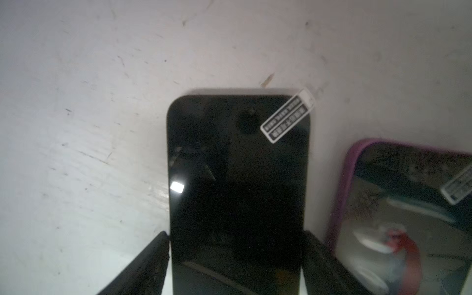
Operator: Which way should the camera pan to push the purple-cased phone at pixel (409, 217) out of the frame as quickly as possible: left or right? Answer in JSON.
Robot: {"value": "left"}
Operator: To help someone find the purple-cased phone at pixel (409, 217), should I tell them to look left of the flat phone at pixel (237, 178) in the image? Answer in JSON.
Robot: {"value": "no"}
